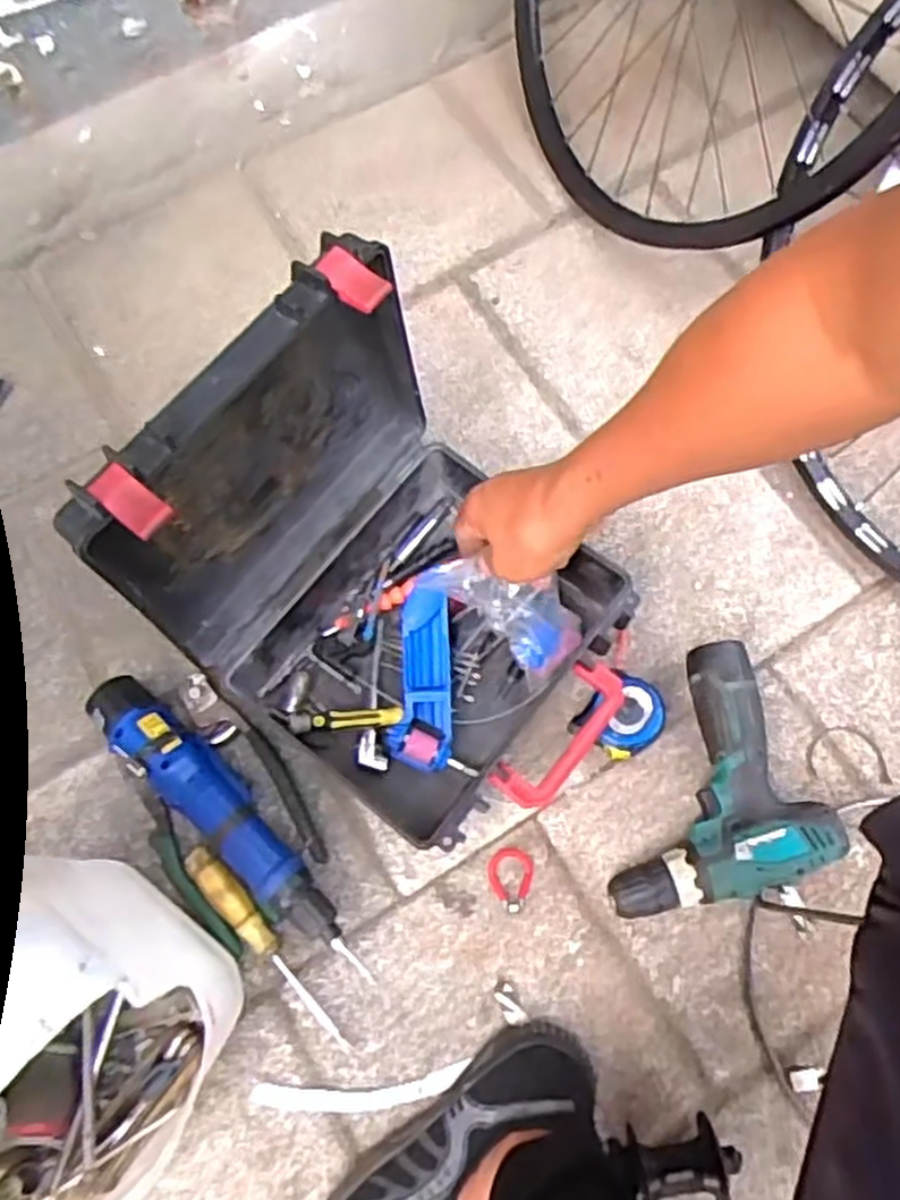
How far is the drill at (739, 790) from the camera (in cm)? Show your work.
Opposite edges: (728, 639), (728, 901)
Real span parallel to the image plane ≈ 21.5 cm
Apparent span = 901 - 639 = 262 px
Focal length ≈ 880 px
Distance from the camera = focal length × real span / apparent span = 880 × 21.5 / 262 = 72.2 cm
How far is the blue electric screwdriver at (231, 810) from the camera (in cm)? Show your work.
Opposite edges: (99, 688), (374, 983)
Real span parallel to the image plane ≈ 32.4 cm
Apparent span = √((374 - 99)² + (983 - 688)²) = 403 px
Distance from the camera = focal length × real span / apparent span = 880 × 32.4 / 403 = 70.7 cm
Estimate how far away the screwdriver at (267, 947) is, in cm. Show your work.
Opposite edges: (190, 851), (351, 1048)
Real span parallel to the image plane ≈ 20.2 cm
Apparent span = √((351 - 190)² + (1048 - 851)²) = 254 px
Distance from the camera = focal length × real span / apparent span = 880 × 20.2 / 254 = 70.0 cm
